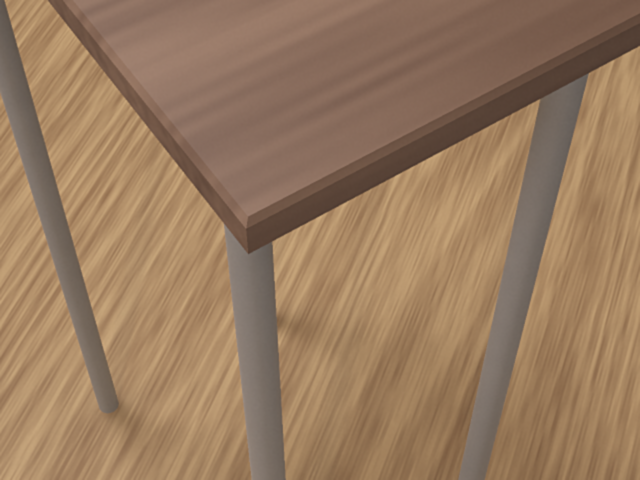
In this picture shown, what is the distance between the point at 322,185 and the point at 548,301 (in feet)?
1.082

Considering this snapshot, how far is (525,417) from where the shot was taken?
1.471ft

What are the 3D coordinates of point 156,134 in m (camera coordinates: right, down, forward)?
(-0.025, -0.016, 0.179)

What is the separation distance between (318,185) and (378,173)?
1.1 centimetres

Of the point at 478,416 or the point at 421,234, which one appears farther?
the point at 421,234

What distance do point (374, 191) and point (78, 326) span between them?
0.542ft

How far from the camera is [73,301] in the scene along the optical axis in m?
0.388

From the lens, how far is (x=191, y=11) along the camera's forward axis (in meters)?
0.187

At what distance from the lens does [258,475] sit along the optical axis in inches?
10.12

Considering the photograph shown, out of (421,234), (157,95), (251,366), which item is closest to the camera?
(157,95)

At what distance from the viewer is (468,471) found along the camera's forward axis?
0.345 m

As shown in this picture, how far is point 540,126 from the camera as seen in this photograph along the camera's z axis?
8.90 inches

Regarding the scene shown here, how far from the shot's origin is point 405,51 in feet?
0.595

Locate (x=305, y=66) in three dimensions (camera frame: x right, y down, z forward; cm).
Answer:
(-0.2, -2.7, 17.9)

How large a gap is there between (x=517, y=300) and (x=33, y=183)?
14.9 centimetres

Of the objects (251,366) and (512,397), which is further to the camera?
(512,397)

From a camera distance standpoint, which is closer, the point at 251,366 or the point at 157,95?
the point at 157,95

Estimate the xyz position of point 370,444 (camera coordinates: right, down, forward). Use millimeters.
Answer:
(19, 77, 442)

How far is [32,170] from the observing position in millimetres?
334

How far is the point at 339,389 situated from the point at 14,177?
0.590ft

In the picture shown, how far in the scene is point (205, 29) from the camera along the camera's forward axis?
18.4 centimetres

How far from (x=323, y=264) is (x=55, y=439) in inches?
5.14

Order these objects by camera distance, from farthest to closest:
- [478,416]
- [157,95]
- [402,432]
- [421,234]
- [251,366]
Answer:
[421,234] → [402,432] → [478,416] → [251,366] → [157,95]
